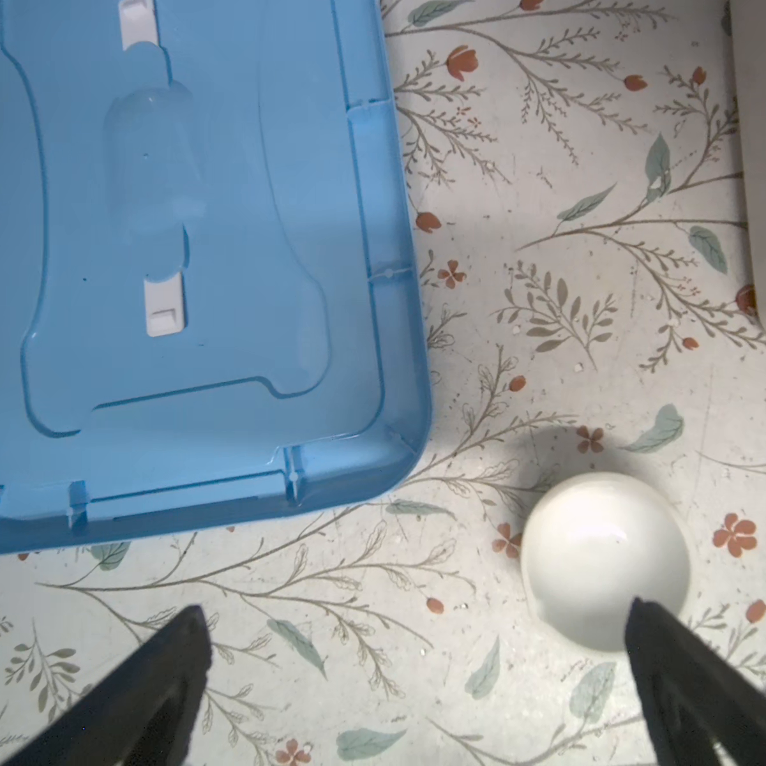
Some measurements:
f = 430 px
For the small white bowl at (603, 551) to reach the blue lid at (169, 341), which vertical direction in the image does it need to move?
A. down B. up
B
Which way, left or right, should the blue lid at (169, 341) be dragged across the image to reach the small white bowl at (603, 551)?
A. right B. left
A
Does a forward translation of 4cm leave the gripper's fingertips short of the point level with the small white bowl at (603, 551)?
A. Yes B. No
A
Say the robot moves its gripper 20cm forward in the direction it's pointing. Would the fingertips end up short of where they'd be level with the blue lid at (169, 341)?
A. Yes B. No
B
